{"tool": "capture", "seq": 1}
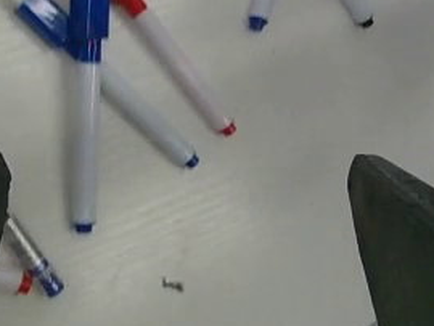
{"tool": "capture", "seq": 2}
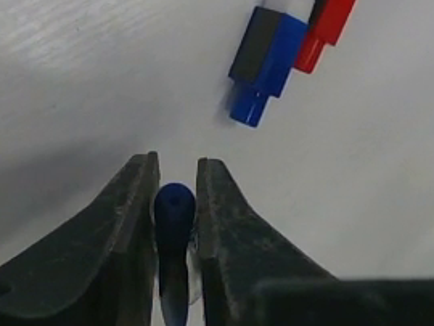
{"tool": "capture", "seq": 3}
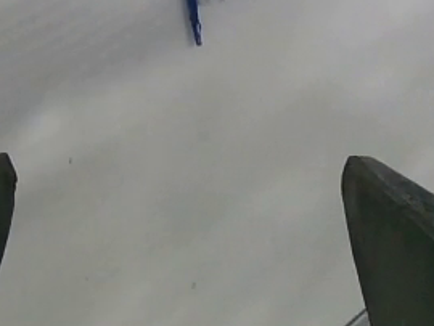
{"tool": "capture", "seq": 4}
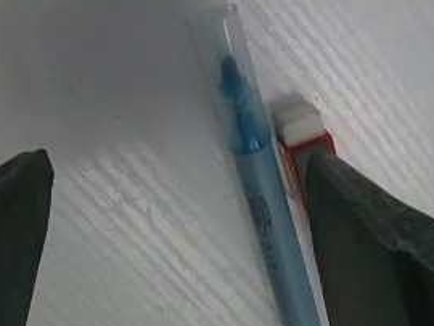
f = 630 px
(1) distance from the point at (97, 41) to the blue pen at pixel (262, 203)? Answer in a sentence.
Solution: Going straight from the point at (97, 41) to the blue pen at pixel (262, 203) covers 0.06 metres.
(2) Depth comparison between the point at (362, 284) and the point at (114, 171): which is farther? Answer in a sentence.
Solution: Of the point at (362, 284) and the point at (114, 171), the more remote from the camera is the point at (114, 171).
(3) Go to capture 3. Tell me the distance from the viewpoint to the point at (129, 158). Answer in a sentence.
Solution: From the lens, the point at (129, 158) is about 0.23 metres away.
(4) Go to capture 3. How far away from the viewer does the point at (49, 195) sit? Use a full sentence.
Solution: The distance from the camera to the point at (49, 195) comes out to 0.22 metres.
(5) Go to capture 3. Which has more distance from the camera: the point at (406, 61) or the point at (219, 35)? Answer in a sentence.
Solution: Comparing the point at (406, 61) and the point at (219, 35), the more distant object is the point at (406, 61).
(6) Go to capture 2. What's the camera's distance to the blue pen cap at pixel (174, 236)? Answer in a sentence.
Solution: The blue pen cap at pixel (174, 236) sits 0.13 metres from the camera.
